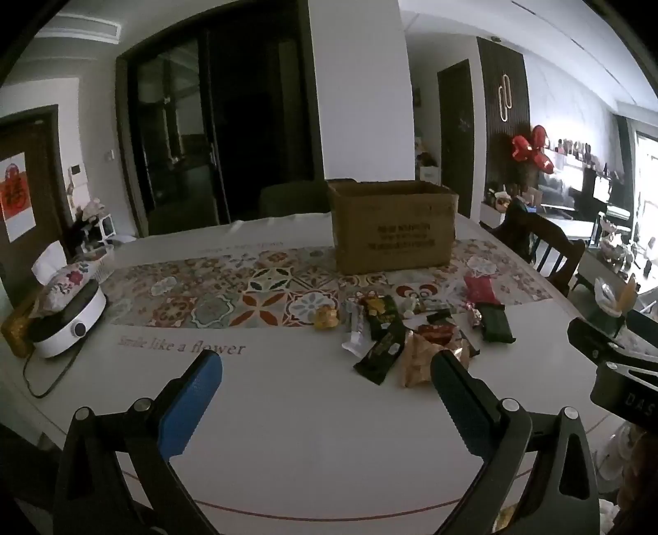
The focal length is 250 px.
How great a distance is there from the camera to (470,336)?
307 millimetres

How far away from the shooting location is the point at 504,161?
6.486 feet

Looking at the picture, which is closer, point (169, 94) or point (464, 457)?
point (464, 457)

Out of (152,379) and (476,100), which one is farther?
(476,100)

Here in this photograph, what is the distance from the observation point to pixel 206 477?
170mm

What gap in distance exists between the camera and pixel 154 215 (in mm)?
885

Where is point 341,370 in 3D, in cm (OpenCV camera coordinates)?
(1.9, 10.8, 28.9)

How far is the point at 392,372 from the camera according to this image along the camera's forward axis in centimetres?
27.7

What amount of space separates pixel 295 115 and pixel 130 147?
51.99 inches

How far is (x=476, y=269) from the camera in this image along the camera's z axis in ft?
1.493

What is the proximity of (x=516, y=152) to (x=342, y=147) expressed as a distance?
199.0cm

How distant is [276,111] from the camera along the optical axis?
1404 mm

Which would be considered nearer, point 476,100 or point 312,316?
point 312,316

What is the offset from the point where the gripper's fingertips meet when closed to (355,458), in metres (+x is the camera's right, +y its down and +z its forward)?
(0.028, 0.131, 0.061)

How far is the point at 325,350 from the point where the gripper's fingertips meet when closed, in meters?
0.196

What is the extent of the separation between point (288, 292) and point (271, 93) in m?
1.585

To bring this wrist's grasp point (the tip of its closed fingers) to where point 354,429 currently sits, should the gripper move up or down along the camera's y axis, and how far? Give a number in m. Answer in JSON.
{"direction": "down", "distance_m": 0.114}

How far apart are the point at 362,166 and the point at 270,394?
147.8 cm

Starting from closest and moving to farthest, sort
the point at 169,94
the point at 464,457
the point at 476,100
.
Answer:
1. the point at 464,457
2. the point at 169,94
3. the point at 476,100

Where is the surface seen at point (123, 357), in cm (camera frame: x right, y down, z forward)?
(-33.9, 13.0, 30.9)

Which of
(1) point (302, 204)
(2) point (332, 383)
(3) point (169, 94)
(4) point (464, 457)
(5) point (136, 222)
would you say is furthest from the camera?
(5) point (136, 222)

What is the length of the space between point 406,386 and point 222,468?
8.43 inches

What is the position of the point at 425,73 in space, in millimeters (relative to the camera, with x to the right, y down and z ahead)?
(1524, -3142, 2678)

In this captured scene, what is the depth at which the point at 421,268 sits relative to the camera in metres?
0.478

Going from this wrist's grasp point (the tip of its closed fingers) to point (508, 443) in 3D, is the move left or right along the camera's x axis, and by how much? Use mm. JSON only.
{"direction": "right", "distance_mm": 50}

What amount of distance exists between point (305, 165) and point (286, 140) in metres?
0.224

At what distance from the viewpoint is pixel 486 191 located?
217.3 cm
